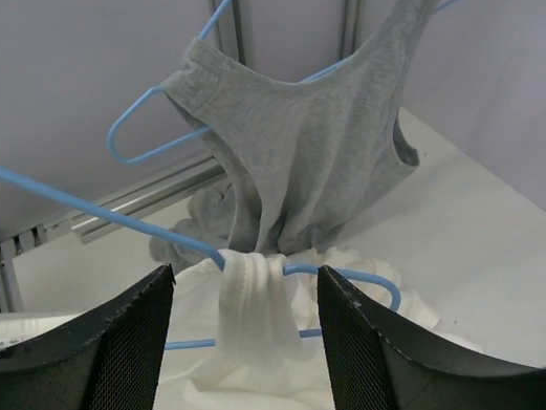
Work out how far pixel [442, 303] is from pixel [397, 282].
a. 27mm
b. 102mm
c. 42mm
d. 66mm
d
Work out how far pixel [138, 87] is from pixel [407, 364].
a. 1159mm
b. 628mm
b
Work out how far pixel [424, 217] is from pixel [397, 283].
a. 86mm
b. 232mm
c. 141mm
c
